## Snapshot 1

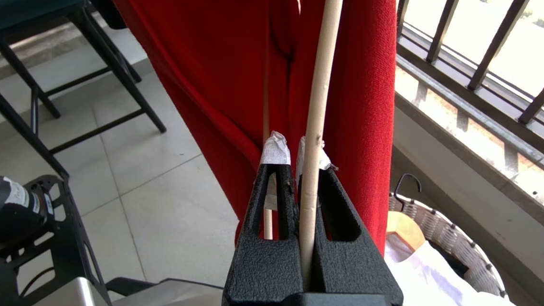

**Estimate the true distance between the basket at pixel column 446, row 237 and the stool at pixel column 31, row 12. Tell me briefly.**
Around 1061 millimetres.

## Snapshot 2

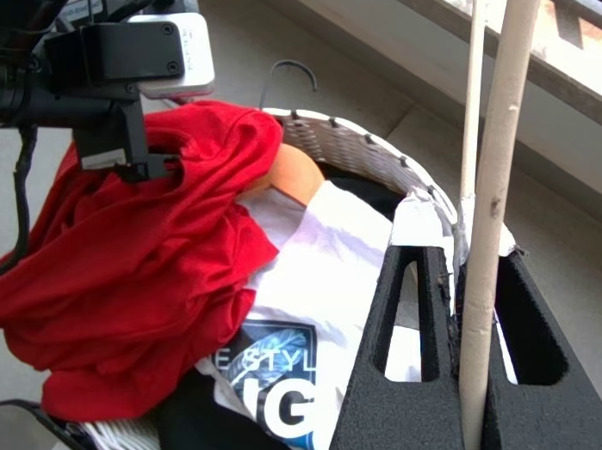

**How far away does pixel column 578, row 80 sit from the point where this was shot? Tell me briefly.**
About 554 millimetres.

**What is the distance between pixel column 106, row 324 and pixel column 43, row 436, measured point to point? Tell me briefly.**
Around 214 millimetres.

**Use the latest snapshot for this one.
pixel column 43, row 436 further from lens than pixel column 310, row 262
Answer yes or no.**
Yes

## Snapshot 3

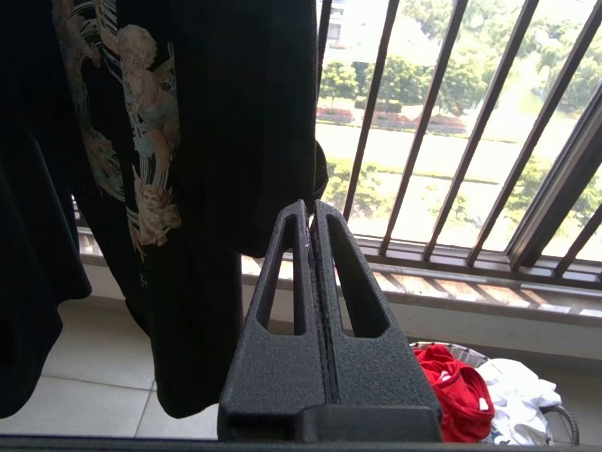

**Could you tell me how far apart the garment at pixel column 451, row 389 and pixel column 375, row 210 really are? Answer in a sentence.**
They're about 514 millimetres apart.

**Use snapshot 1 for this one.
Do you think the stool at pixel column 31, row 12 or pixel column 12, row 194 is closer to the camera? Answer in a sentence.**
The closer one is pixel column 12, row 194.

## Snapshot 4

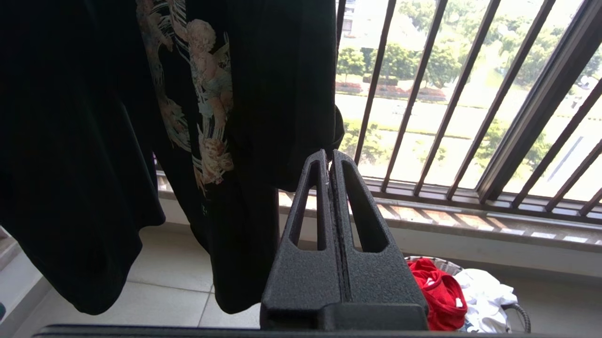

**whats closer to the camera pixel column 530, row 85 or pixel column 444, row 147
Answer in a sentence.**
Pretty sure it's pixel column 530, row 85.

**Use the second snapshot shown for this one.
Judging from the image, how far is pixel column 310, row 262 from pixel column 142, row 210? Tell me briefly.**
approx 140 millimetres

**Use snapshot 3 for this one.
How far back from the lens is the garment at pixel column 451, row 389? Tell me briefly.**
Estimated at 783 millimetres.

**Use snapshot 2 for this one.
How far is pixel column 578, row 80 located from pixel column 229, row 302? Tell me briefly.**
roughly 422 millimetres

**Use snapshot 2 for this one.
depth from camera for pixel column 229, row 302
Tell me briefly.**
Close to 444 millimetres.

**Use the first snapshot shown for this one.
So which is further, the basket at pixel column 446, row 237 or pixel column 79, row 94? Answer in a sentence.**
Pixel column 79, row 94 sits farther back.

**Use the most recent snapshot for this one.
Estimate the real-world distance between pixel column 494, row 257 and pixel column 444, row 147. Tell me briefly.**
approx 538 millimetres

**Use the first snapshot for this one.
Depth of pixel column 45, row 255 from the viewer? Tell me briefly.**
Close to 469 millimetres.

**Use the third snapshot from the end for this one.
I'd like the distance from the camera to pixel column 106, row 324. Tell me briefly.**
Close to 436 millimetres.

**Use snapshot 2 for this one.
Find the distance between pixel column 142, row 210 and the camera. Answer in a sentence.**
Its depth is about 431 millimetres.

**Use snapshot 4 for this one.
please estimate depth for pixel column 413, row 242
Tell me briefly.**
1222 millimetres, roughly.

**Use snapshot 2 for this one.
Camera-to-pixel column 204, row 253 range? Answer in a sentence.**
It's 440 millimetres away.

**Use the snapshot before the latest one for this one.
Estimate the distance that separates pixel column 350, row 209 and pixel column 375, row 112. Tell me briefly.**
Around 267 millimetres.

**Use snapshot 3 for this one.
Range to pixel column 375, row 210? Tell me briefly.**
Somewhere near 1152 millimetres.

